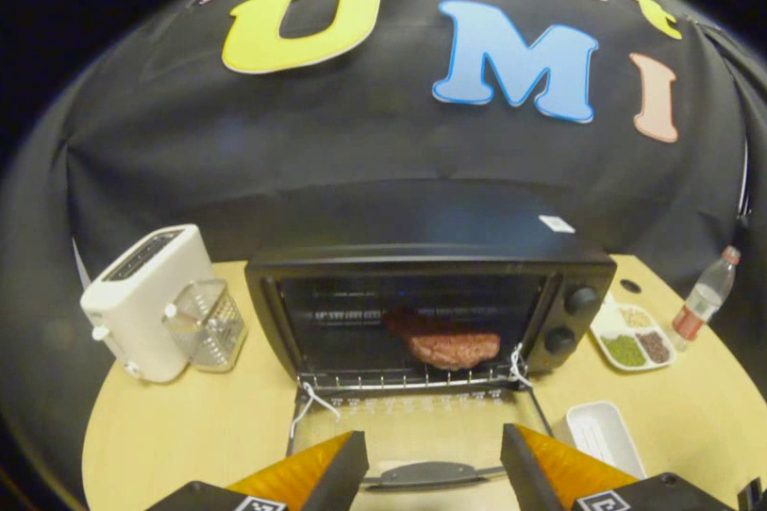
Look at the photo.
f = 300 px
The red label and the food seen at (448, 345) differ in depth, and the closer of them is the food.
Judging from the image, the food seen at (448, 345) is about 11 centimetres long.
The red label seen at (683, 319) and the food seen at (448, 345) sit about 42 centimetres from each other.
